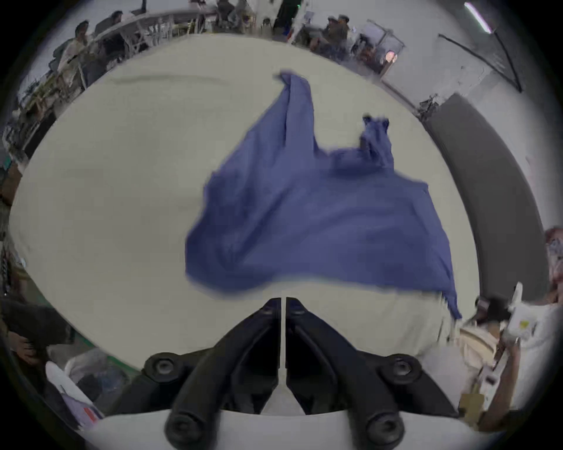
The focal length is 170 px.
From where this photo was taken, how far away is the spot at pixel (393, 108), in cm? Looks like 68.1cm.
